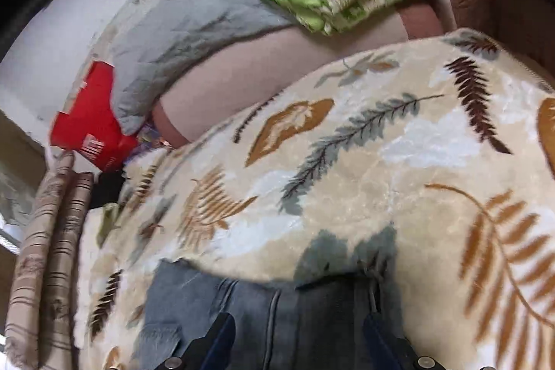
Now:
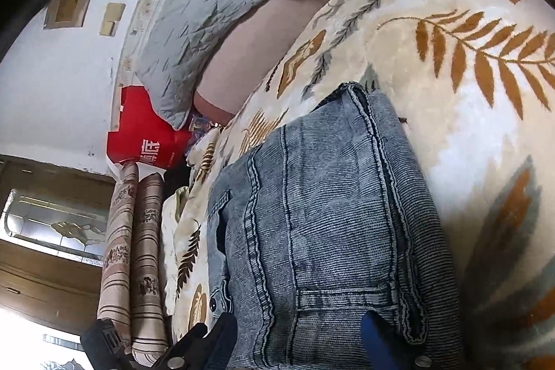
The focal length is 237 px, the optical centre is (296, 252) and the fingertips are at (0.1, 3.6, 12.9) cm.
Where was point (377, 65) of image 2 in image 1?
[403, 240]
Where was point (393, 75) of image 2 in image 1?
[420, 274]
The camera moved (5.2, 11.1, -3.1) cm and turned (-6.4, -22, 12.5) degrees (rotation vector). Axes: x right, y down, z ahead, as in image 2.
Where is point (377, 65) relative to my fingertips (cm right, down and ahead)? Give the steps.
In image 1: (403, 240)
Lens distortion: too large to triangulate
Depth by eye: about 14.3 cm
Right of the camera: about 6.8 cm
Down from the camera: about -15.7 cm
From the fingertips = (right, down, depth) - fingertips = (6.8, -15.7, 14.3) - (0.1, 3.6, 12.9) = (6.7, -19.3, 1.4) cm
If I closed now, would that point be between the fingertips? no
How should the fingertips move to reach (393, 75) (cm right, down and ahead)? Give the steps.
In image 1: (420, 274)
Lens distortion: too large to triangulate
Depth by eye: about 13.0 cm
Right of the camera: about 7.3 cm
Down from the camera: about -13.5 cm
From the fingertips = (right, down, depth) - fingertips = (7.3, -13.5, 13.0) - (0.1, 3.6, 12.9) = (7.2, -17.1, 0.1) cm
If I closed now, would that point be between the fingertips? no
